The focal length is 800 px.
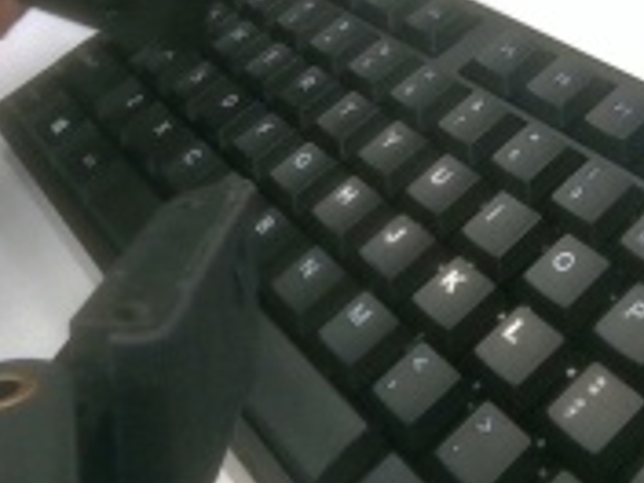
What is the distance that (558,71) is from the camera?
0.193 metres

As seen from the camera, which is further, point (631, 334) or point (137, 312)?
point (631, 334)

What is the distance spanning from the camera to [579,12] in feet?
0.779

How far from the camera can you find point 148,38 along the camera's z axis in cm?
17.7

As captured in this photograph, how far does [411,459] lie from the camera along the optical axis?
154mm

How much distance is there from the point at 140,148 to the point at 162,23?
2.42 inches

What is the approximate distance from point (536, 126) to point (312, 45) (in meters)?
0.077

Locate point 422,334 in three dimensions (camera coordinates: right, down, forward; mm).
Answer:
(22, 20, 169)

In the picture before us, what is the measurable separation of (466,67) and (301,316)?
0.081 metres

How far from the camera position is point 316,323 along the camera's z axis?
0.584 feet

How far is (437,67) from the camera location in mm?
212

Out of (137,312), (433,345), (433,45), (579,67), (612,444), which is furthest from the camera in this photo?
(433,45)

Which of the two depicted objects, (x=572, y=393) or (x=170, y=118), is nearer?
(x=572, y=393)

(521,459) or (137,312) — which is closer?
(137,312)

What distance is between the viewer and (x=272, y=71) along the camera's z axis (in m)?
0.230

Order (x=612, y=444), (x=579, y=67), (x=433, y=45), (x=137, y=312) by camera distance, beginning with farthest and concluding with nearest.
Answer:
(x=433, y=45) → (x=579, y=67) → (x=612, y=444) → (x=137, y=312)

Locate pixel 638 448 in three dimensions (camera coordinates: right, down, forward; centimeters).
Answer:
(5.6, 3.6, 13.8)

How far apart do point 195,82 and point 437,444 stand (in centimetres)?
13.6

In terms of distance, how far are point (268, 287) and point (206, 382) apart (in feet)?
0.341

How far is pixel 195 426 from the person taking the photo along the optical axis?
80 mm

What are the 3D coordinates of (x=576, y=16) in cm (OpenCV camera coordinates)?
(7.9, -7.0, 23.6)

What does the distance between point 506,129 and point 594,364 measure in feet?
0.220

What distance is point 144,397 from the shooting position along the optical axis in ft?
0.240
